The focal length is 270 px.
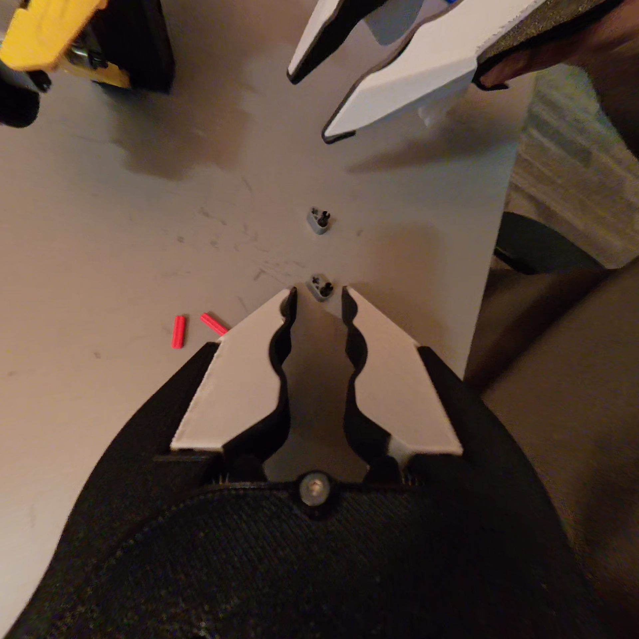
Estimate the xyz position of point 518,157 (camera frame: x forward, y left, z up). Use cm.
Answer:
(150.8, -111.8, 90.9)

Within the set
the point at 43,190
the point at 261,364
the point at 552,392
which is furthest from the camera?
the point at 552,392

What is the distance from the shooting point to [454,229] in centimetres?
20.4

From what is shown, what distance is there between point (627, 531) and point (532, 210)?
179.1cm

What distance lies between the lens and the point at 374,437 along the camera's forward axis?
6.8 centimetres

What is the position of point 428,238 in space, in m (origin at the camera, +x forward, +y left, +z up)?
(0.194, -0.079, 0.058)

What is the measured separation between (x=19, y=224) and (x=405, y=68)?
0.604 feet

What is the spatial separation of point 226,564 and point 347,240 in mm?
163

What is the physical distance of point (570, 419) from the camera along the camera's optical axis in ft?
0.469

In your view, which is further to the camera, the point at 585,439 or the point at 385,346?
the point at 585,439

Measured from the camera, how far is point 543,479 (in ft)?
0.456

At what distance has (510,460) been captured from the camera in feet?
0.200

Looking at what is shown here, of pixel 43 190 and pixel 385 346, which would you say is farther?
pixel 43 190

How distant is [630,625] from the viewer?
4.05 inches

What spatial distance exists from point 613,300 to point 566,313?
0.023 m

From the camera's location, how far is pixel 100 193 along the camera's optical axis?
0.138 metres

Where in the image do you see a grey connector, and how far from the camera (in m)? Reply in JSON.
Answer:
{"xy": [321, 286], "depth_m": 0.156}

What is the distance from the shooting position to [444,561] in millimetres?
43
